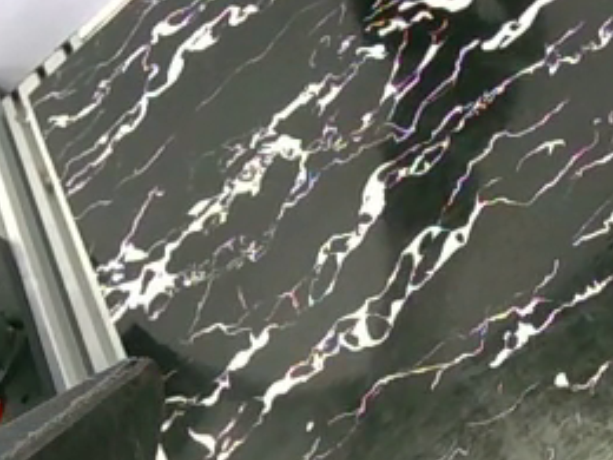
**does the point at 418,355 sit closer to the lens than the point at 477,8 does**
yes

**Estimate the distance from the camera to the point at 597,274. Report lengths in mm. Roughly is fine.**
412 mm

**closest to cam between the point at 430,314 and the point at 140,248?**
the point at 430,314

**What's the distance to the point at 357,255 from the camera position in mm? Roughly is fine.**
498 mm

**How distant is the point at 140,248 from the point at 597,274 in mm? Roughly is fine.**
301 mm

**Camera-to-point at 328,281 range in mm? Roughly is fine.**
501 mm

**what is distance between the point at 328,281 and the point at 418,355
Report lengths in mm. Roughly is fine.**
75 mm

